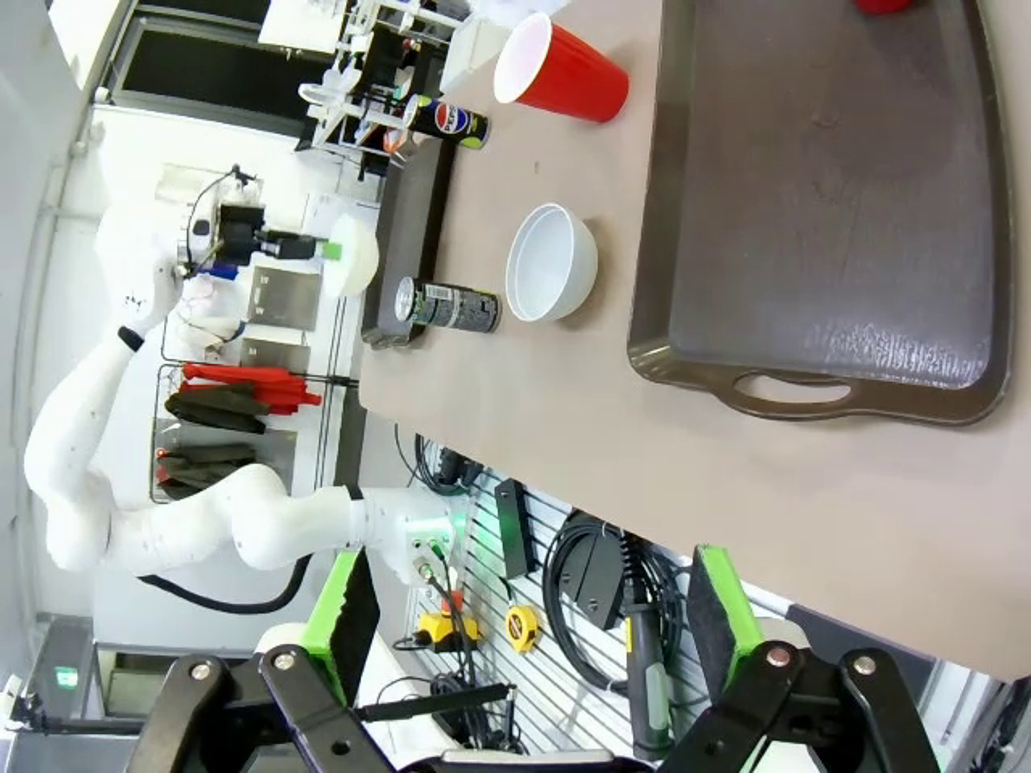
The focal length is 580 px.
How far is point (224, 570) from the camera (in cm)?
351.7
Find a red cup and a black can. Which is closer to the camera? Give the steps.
Red cup: pixel (550, 71), depth ≈ 45.6 cm
Black can: pixel (453, 306), depth ≈ 65.1 cm
Compare the depths: 45.6 < 65.1
Closer to the camera: red cup
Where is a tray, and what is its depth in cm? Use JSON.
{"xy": [828, 240], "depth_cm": 32.3}
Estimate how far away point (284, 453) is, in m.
3.90
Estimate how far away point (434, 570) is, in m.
0.99
